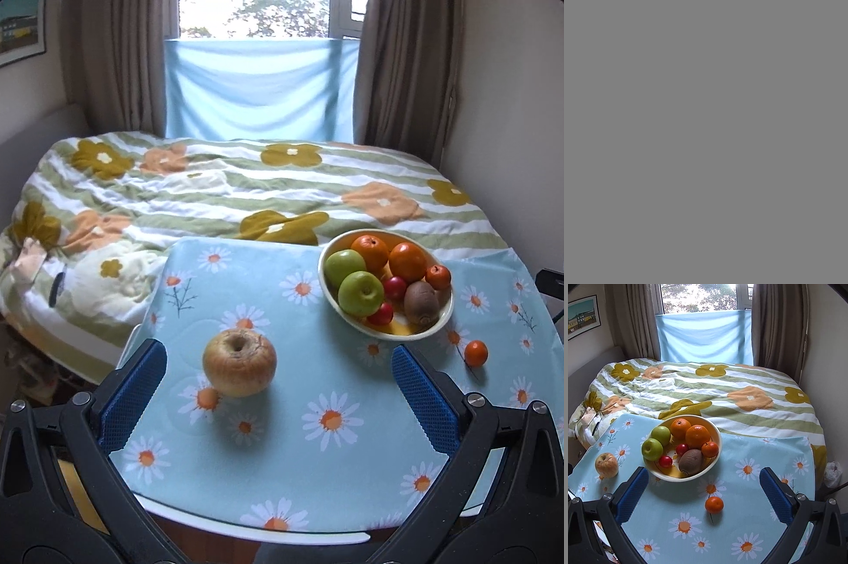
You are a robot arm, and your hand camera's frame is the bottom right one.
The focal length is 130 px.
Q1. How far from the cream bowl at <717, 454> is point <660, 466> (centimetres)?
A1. 14.2 cm

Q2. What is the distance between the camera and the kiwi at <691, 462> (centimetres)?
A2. 26.7 cm

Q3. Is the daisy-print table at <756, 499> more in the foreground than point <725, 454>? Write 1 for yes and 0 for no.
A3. 1

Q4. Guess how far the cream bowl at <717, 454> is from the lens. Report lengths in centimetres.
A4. 28.7 cm

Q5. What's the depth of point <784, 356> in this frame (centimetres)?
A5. 107.0 cm

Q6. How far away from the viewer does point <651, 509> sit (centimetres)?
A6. 22.8 cm

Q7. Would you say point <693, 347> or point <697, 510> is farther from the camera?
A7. Point <693, 347>

